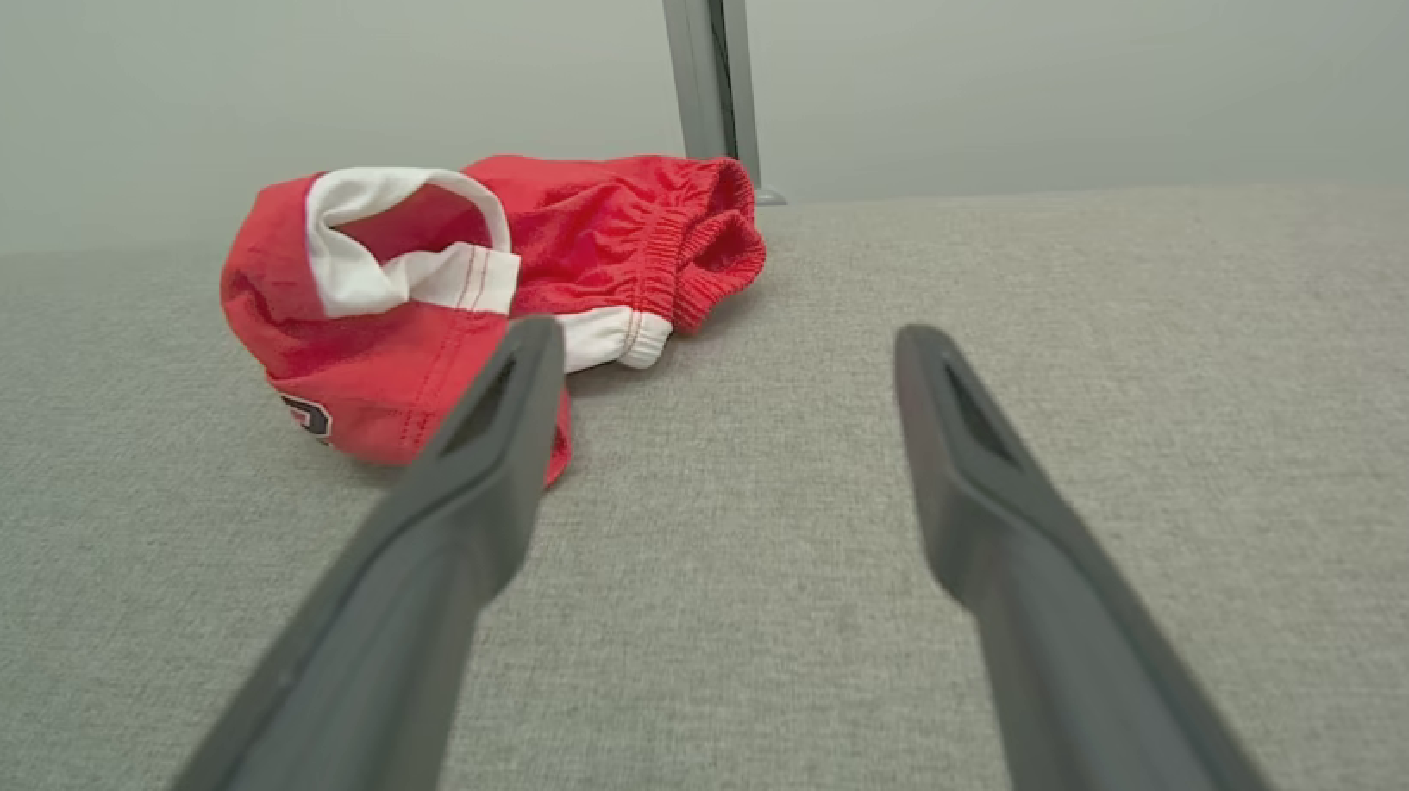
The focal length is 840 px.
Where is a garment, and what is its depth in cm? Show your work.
Location: (387, 267)
Endpoints: (232, 326), (741, 288)
Size in pixels = sqrt((741 - 232)^2 + (326 - 288)^2) = 510 px
Actual size ≈ 16.5 cm
Depth = focal length * actual size / size in pixels = 840 * 16.5 / 510 = 27.2 cm
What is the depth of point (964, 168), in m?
0.697
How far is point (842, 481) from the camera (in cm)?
24.9
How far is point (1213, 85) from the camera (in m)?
0.636
